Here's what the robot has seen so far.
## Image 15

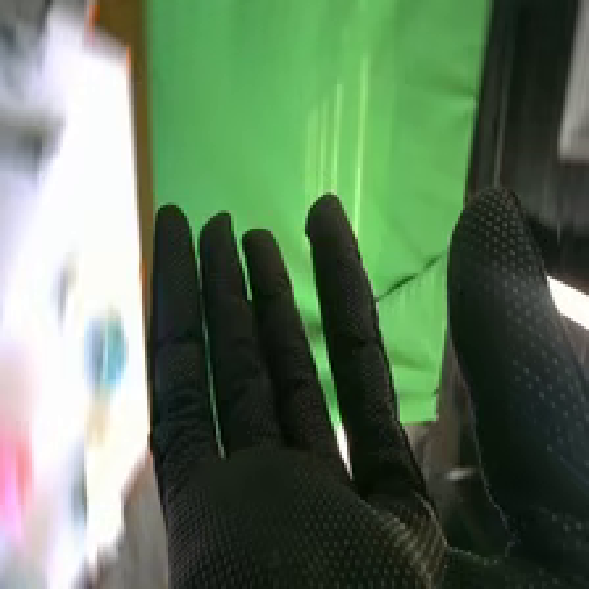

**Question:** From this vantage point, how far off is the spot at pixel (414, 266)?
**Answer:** 1.39 m

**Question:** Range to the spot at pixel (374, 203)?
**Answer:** 1.34 m

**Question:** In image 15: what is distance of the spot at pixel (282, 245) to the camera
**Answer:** 1.34 m

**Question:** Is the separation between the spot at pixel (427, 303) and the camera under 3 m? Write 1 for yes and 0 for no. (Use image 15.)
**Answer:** 1

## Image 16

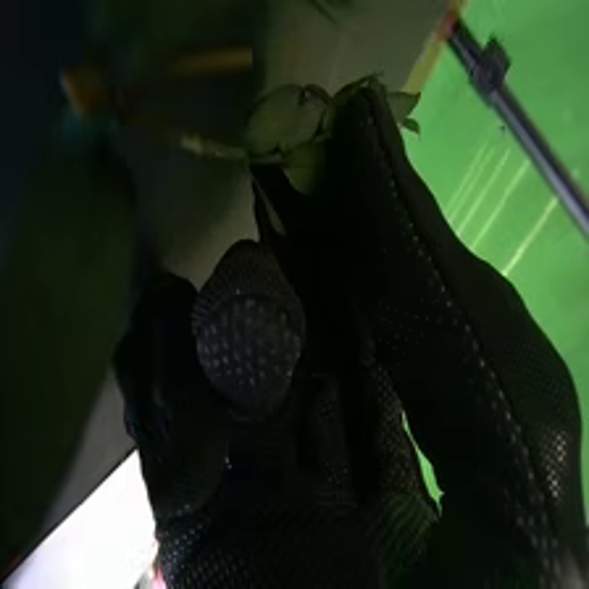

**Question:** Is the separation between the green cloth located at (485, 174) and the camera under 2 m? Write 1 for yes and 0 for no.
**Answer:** 1

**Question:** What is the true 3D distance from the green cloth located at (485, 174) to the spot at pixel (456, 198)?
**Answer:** 0.10 m

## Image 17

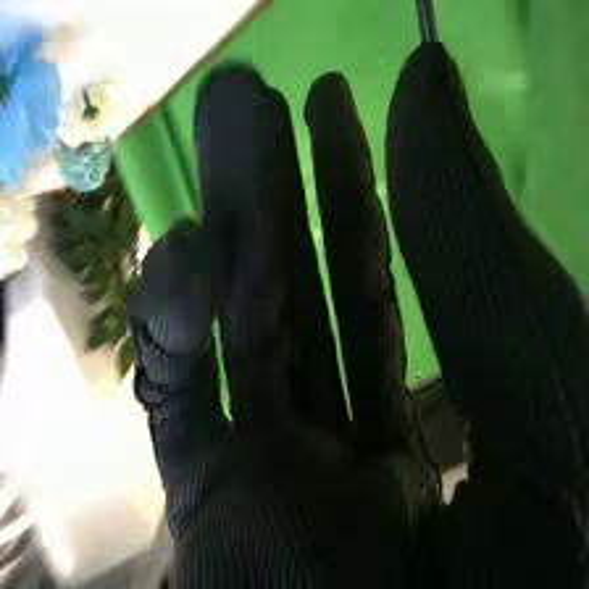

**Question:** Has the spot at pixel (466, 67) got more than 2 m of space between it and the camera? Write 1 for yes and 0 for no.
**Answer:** 0

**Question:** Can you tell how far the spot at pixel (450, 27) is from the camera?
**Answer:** 1.01 m

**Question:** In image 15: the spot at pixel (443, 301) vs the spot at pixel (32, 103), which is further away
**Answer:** the spot at pixel (443, 301)

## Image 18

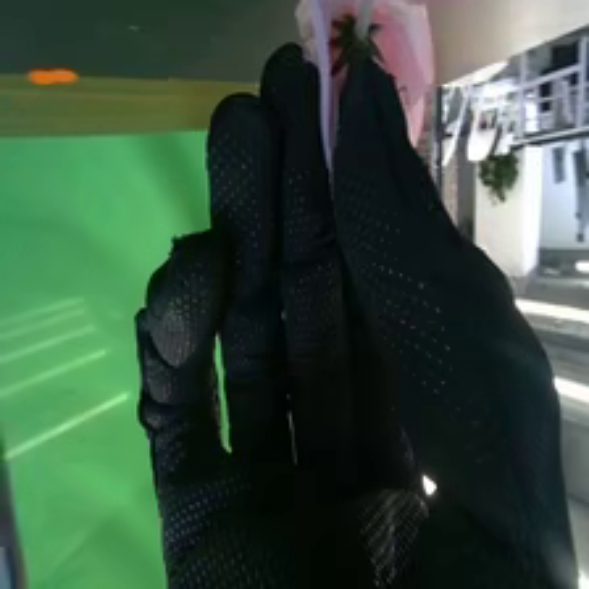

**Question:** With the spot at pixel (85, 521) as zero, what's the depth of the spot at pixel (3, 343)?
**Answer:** -0.14 m

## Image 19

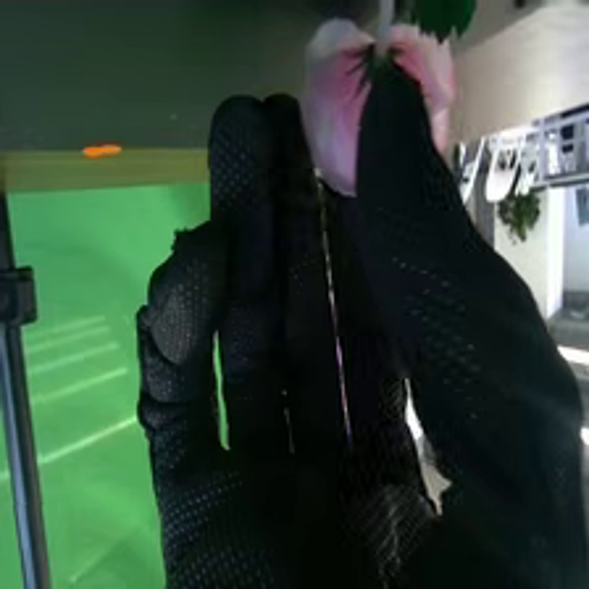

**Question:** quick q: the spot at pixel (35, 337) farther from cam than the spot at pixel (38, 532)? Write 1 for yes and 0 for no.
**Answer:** 1

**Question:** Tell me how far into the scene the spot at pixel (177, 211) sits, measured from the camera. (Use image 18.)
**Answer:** 1.08 m

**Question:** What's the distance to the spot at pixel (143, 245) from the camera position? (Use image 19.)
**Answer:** 1.03 m

